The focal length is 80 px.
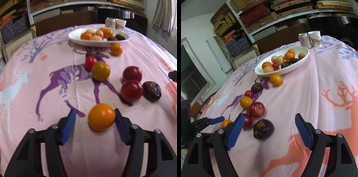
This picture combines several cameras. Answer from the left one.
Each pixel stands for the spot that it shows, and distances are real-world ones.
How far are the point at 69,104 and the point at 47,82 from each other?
81 mm

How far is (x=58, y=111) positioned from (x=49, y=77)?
94 mm

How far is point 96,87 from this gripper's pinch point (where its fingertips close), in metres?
0.050

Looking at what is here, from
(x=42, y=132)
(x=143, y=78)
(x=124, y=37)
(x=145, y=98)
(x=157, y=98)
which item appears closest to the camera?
(x=42, y=132)

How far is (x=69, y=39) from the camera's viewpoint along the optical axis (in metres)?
0.333

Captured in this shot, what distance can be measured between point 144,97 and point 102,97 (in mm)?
84

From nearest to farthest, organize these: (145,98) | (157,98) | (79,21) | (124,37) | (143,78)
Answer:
1. (157,98)
2. (145,98)
3. (143,78)
4. (124,37)
5. (79,21)

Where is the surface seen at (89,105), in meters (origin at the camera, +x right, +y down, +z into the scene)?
(0.001, 0.027, 0.138)

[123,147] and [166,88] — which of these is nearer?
[123,147]

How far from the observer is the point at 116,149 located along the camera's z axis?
0.291ft

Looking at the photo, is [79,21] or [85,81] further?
[79,21]

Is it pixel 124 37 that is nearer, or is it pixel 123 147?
pixel 123 147

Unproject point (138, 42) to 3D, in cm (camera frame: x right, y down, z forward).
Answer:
(23.2, -22.0, 30.1)

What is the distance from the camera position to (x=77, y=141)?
10.2 centimetres

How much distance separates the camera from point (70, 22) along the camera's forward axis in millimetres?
860

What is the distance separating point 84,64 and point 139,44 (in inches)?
11.24

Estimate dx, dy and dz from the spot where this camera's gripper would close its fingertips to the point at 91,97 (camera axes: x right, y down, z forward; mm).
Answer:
(-3, -20, 16)

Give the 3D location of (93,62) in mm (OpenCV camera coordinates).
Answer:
(10, -56, 174)

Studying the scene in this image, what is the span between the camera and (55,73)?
191 millimetres

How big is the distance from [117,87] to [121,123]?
8.9cm

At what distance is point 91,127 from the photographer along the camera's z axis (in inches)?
4.48

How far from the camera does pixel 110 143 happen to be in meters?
0.097

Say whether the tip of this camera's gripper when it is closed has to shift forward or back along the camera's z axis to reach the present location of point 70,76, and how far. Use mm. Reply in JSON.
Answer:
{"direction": "forward", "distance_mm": 52}

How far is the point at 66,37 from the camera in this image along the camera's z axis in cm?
35.4

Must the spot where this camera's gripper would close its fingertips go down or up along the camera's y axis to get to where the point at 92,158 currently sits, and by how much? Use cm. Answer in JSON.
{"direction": "down", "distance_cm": 5.7}

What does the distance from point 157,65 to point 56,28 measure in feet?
3.933

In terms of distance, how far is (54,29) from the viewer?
0.872m
